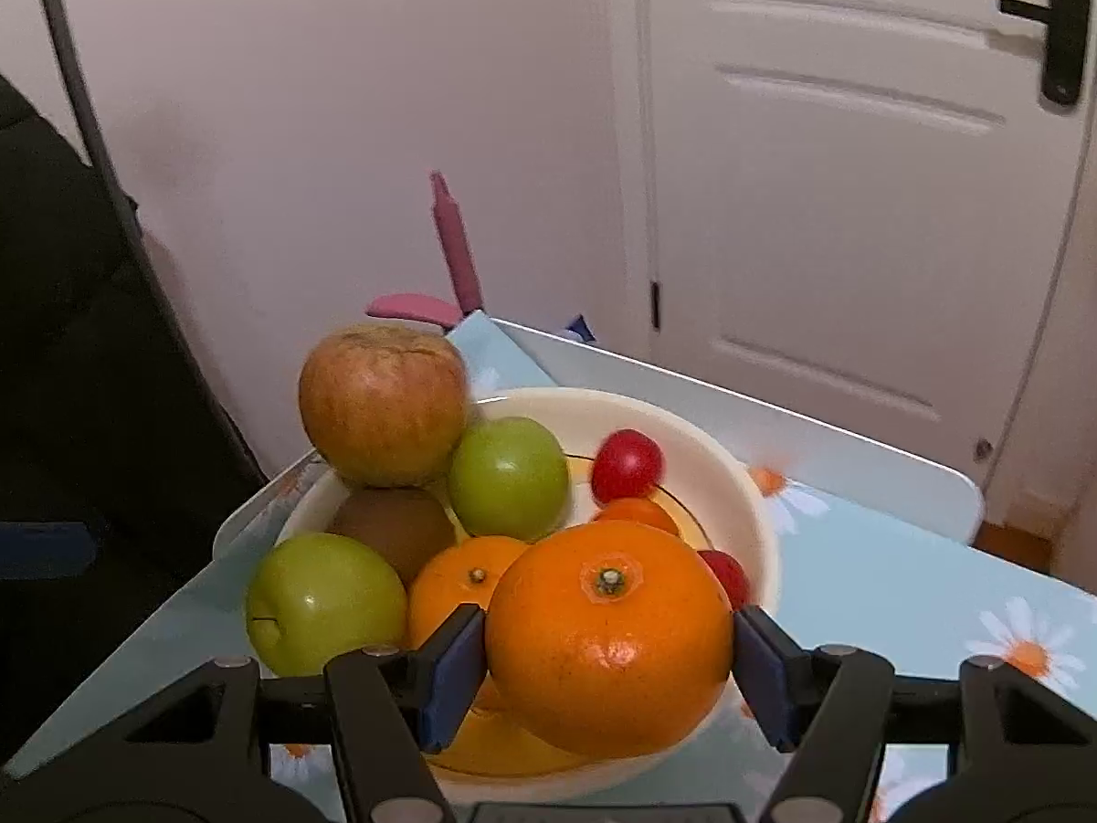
Operator: I'm curious, is the orange at (606,638) wider than 80 millimeters?
Robot: no
Operator: The apple at (322,597) doesn't move, so does the orange at (606,638) have to travel farther from the camera or closer to the camera to get to it?
Robot: farther
Operator: Express, in the camera's frame, the shift needed to bring the orange at (606,638) to the location of the red fruit at (627,461): left/right, up/down, forward/back. Measure in millimetres. Count right and down and forward as positive.
Robot: +10, -30, +175
Operator: left or right: which way does the orange at (606,638) go to reach the apple at (322,597)?
Robot: left
Operator: Starting from the apple at (322,597), which way in the image do you go to reach the red fruit at (627,461): up or down?
Robot: up
